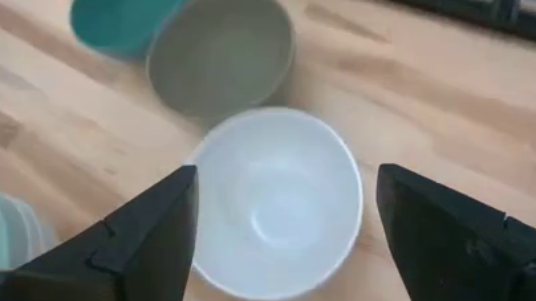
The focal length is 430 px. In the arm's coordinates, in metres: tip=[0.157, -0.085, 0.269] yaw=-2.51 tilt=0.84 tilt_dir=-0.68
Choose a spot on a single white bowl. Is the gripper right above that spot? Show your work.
Single white bowl: at (273, 202)
Where the gripper would land: (353, 270)
Gap right in the image ≈ -0.066 m
Gap up in the image ≈ 0.059 m
Image right, in the arm's axes = (cos(yaw), sin(yaw)) = (cos(-2.51), sin(-2.51)) = (-0.807, -0.590)
Image up, in the arm's axes = (-sin(yaw), cos(yaw)) = (0.590, -0.807)
Move = gap right · image right + gap up · image up = -0.066 · (-0.807, -0.590) + 0.059 · (0.590, -0.807) = (0.088, -0.009) m
Target = tip + move = (0.157, -0.085) + (0.088, -0.009) = (0.245, -0.094) m
Length of the move = √(0.088² + (-0.009)²) = 0.088 m
Lined up (within 0.02 m)? 0.088 ≥ 0.02, so no
